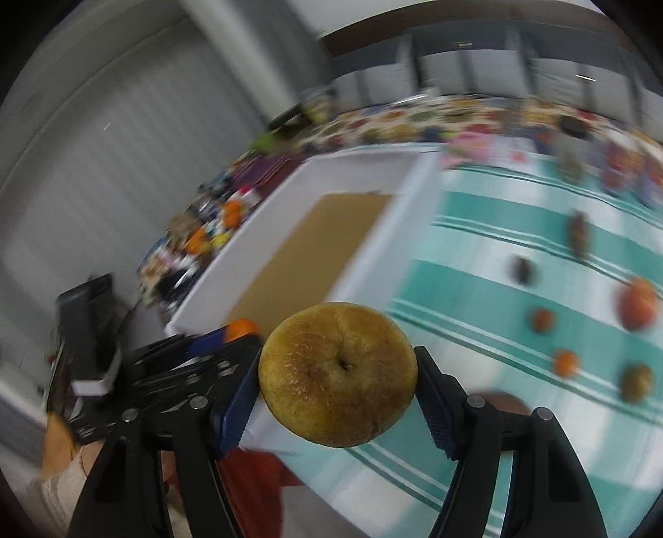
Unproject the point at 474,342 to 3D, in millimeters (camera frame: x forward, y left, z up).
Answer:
(259, -161, -66)

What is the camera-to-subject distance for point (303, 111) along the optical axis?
1330 millimetres

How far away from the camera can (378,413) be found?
0.09 metres

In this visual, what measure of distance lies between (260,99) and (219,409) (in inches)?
83.59

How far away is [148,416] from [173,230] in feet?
4.55

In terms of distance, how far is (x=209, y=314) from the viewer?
1.505ft

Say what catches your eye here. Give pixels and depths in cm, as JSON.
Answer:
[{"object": "yellow-brown apple", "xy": [338, 379], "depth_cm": 8.8}, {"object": "striped cloth", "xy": [477, 290], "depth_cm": 29.4}, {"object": "white tray", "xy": [373, 166], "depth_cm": 45.0}]

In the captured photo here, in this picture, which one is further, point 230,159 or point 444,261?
point 230,159

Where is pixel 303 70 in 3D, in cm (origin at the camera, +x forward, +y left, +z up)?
(131.0, 22.5, 150.1)

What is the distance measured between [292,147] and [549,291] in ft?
4.74

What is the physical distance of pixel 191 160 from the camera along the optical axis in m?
2.35

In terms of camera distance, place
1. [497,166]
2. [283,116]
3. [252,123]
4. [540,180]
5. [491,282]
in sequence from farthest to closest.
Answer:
[252,123] > [283,116] > [497,166] > [540,180] > [491,282]

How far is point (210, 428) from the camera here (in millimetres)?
65

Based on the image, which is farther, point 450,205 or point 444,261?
point 450,205

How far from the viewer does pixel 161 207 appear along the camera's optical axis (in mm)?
2323

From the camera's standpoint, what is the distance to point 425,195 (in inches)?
13.41

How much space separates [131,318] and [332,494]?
3.38 meters

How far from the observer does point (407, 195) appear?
30.7cm
